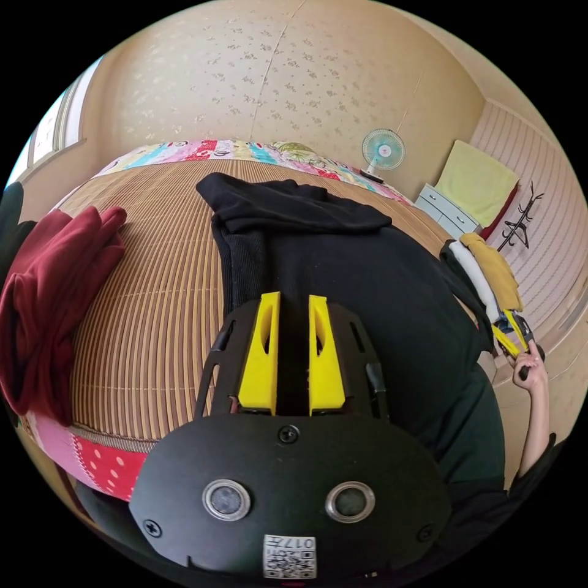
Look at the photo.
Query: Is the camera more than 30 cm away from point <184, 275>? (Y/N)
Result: N.
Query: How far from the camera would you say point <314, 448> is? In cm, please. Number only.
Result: 4.2
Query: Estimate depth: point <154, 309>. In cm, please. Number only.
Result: 17.2
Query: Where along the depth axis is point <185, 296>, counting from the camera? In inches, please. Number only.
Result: 7.7
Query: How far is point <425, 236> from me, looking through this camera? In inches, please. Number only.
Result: 29.7
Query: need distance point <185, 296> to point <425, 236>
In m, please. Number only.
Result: 1.074
